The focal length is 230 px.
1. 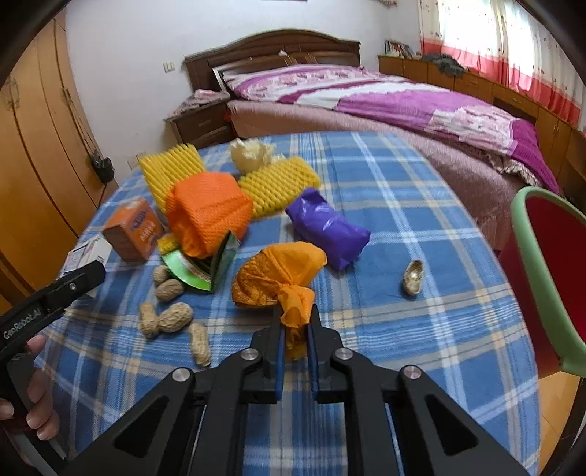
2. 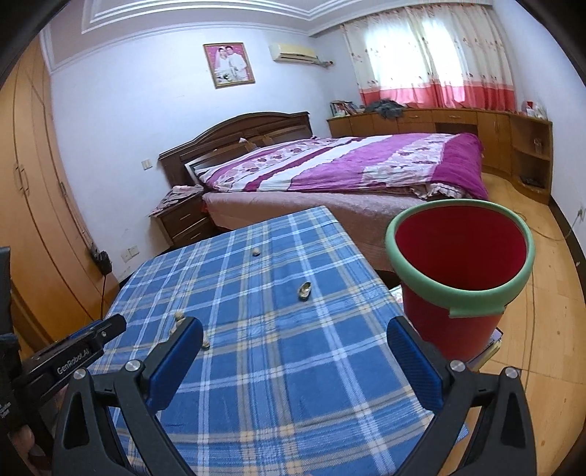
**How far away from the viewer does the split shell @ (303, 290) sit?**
306 mm.

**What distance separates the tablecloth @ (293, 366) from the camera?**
213 mm.

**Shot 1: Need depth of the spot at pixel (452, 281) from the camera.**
141 mm.

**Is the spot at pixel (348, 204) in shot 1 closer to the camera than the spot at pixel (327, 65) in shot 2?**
Yes.

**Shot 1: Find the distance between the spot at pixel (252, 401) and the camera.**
67 mm.

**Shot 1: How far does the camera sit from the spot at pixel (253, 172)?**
230 mm.

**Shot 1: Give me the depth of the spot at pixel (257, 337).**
93 mm.

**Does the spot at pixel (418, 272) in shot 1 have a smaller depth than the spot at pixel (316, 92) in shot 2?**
Yes.

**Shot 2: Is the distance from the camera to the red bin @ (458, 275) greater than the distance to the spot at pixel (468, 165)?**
No.

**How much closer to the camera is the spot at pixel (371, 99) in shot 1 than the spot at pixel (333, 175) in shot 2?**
258 mm.

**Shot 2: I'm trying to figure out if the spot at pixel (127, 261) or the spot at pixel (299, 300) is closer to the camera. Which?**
The spot at pixel (299, 300).

